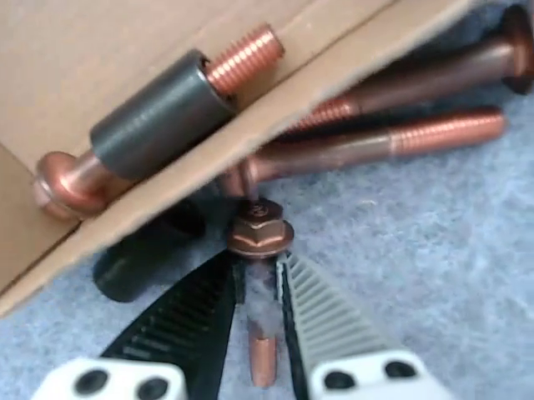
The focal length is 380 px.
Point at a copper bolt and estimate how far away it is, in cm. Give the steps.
Pixel: (479, 125)
Edges: (220, 177), (502, 114)
Span in the image = √((502 - 220)² + (177 - 114)²) = 289 px
Physical span ≈ 7.8 cm
Depth = focal length · physical span / span in the image = 380 · 7.8 / 289 = 10.3 cm
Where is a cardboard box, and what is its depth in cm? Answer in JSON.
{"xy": [108, 60], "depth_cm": 10.3}
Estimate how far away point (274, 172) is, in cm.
10.8
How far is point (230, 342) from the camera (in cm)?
13.9
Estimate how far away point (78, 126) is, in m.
0.112
